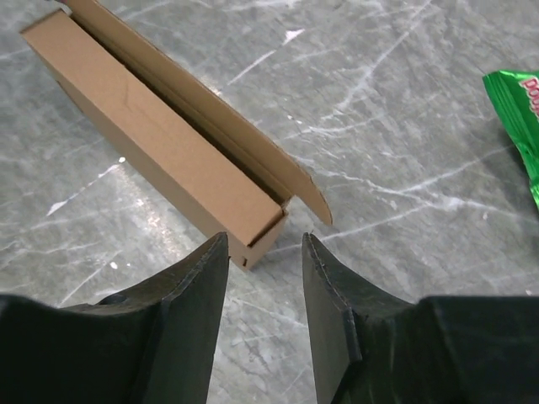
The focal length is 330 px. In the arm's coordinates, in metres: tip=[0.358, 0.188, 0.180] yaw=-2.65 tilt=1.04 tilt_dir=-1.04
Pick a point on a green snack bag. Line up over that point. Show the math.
Green snack bag: at (511, 90)
Where the gripper would land: (283, 249)
Gap right in the picture ≈ 0.174 m
Gap up in the picture ≈ 0.115 m
Picture right, in the arm's axes = (cos(yaw), sin(yaw)) = (cos(-2.65), sin(-2.65)) = (-0.882, -0.472)
Picture up, in the arm's axes = (-sin(yaw), cos(yaw)) = (0.472, -0.882)
Move = gap right * picture right + gap up * picture up = 0.174 * (-0.882, -0.472) + 0.115 * (0.472, -0.882) = (-0.099, -0.184) m
Goal = tip + move = (0.358, 0.188) + (-0.099, -0.184) = (0.259, 0.004) m
Distance to move = sqrt((-0.099)^2 + (-0.184)^2) = 0.209 m
Lined up before the move (within 0.02 m)? 0.209 >= 0.02, so no
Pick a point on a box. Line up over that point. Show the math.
Box: at (223, 174)
Where the gripper would land: (283, 249)
Gap right in the picture ≈ -0.027 m
Gap up in the picture ≈ 0.039 m
Picture right, in the arm's axes = (cos(yaw), sin(yaw)) = (cos(-2.65), sin(-2.65)) = (-0.882, -0.472)
Picture up, in the arm's axes = (-sin(yaw), cos(yaw)) = (0.472, -0.882)
Move = gap right * picture right + gap up * picture up = -0.027 * (-0.882, -0.472) + 0.039 * (0.472, -0.882) = (0.042, -0.022) m
Goal = tip + move = (0.358, 0.188) + (0.042, -0.022) = (0.400, 0.166) m
Distance to move = sqrt(0.042^2 + (-0.022)^2) = 0.047 m
Lined up before the move (within 0.02 m)? 0.047 >= 0.02, so no
